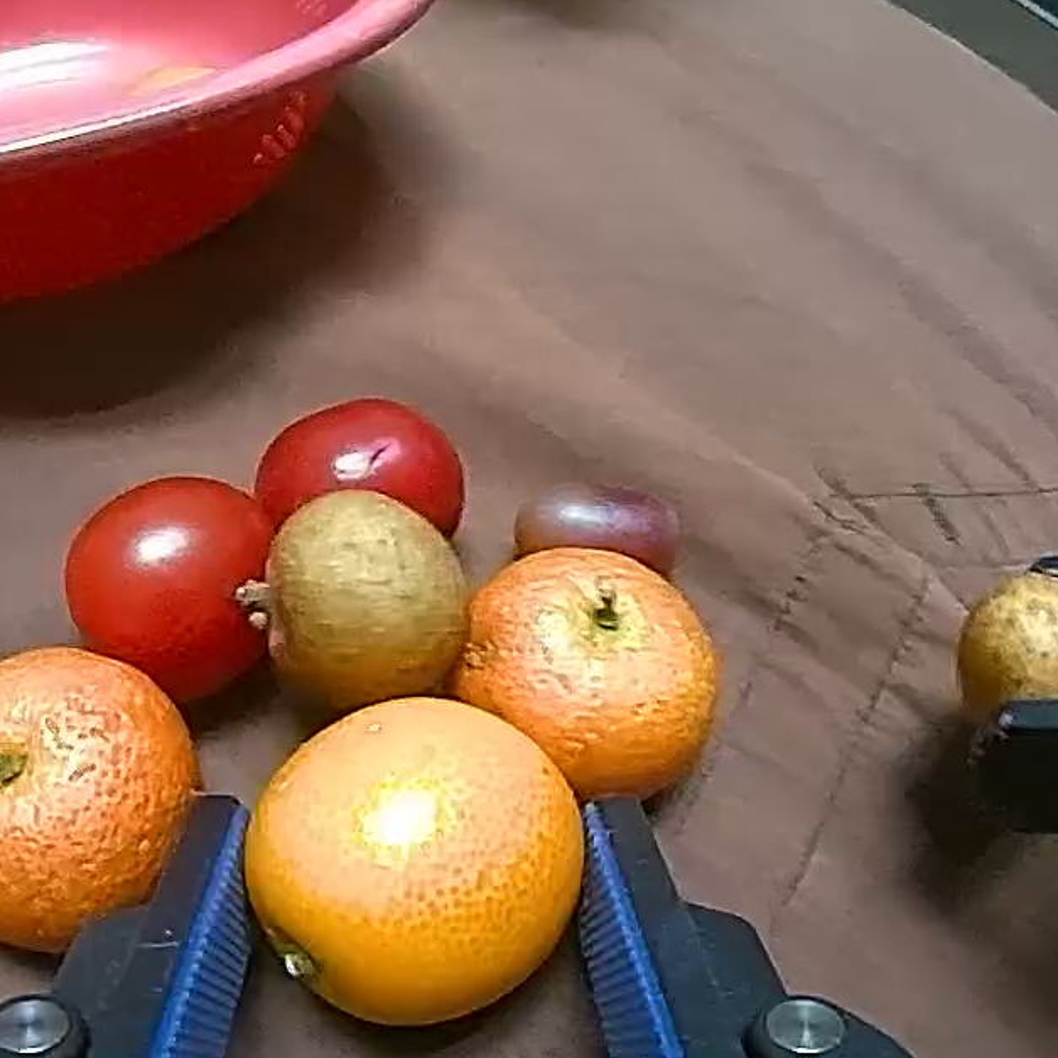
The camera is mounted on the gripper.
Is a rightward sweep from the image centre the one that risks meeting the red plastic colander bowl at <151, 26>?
no
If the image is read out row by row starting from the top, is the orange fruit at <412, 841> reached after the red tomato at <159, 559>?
yes
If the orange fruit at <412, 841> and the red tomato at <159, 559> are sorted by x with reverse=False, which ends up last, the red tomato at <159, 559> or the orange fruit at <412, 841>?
the orange fruit
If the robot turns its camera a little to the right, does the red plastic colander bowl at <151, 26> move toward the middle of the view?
no
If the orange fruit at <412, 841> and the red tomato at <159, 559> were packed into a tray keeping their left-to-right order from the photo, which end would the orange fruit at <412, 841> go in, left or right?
right
